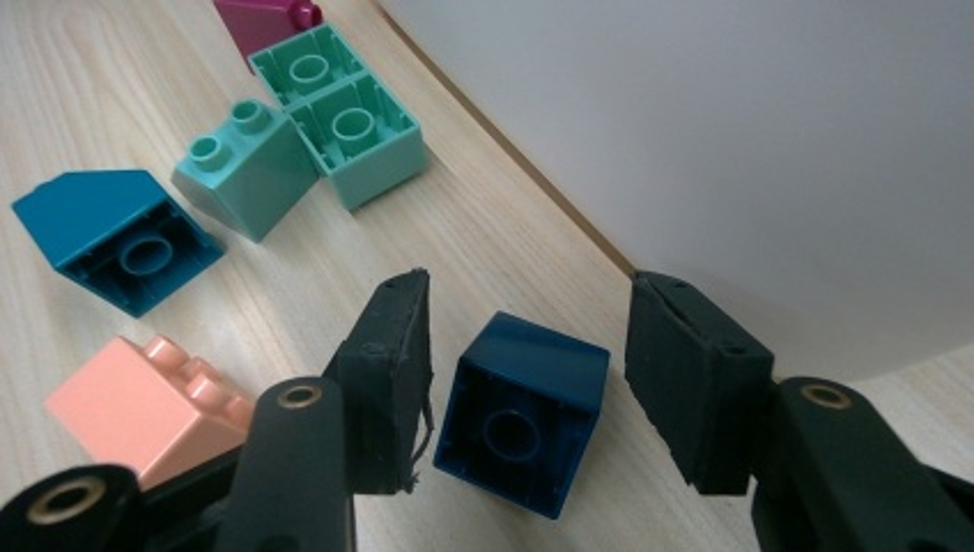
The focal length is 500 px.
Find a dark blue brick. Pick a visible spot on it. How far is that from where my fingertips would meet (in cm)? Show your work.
Where the fingertips would meet: pixel (525, 313), depth ≈ 11.2 cm
Dark blue brick: pixel (522, 405), depth ≈ 11.4 cm
Forward = object depth - fingertip depth = 11.4 - 11.2 = 0.2 cm
Right of the fingertips ≈ 0.0 cm
Down from the fingertips ≈ 2.1 cm
Straight-line distance = sqrt(forward^2 + right^2 + down^2) = sqrt(0.2^2 + 0.0^2 + 2.1^2) = 2.1 cm
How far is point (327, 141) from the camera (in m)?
0.169
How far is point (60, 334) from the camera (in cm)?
14.9
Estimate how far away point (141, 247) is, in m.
0.144
